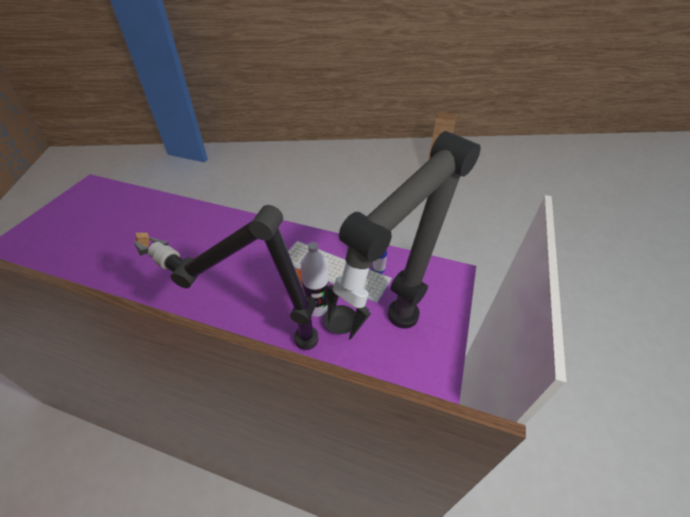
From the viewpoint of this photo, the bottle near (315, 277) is 1.2 m away.
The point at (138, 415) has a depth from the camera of 1.4 m.
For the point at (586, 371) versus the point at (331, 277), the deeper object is the point at (586, 371).
